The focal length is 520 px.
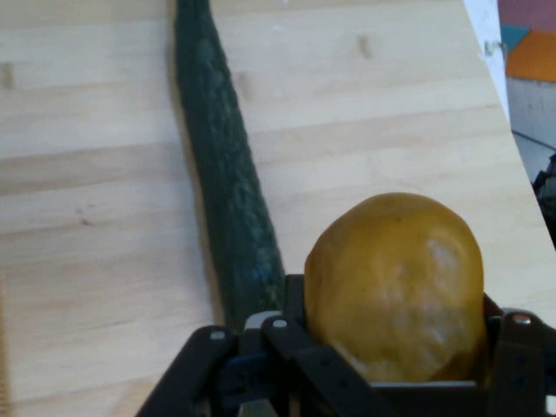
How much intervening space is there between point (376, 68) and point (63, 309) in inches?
10.49

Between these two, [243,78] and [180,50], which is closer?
[180,50]

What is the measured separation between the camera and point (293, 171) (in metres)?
0.349

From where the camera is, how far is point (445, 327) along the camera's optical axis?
13.7cm

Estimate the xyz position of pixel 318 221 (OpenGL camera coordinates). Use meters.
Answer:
(0.026, -0.008, -0.340)

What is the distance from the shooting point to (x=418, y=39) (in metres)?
0.402

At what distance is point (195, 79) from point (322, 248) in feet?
0.665

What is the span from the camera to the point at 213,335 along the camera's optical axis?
13.3cm

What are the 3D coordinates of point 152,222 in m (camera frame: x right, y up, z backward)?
(-0.077, -0.009, -0.325)

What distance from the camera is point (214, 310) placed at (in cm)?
31.2

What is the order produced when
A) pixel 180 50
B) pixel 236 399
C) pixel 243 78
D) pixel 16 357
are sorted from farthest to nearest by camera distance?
1. pixel 243 78
2. pixel 180 50
3. pixel 16 357
4. pixel 236 399

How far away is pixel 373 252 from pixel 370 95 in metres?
0.257

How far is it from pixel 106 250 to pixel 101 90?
4.35 inches

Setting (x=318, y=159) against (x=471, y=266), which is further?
(x=318, y=159)

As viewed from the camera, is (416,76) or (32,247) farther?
(416,76)

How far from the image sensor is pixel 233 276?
28.9 centimetres

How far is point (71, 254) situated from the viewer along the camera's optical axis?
311mm

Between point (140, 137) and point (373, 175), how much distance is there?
6.19 inches

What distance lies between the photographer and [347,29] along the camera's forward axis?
39.6cm

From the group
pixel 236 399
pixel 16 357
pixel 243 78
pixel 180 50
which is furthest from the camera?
pixel 243 78

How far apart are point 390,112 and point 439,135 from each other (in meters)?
0.038

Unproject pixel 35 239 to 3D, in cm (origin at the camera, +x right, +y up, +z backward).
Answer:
(-14.2, -1.8, -31.1)

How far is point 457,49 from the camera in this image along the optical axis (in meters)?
0.403
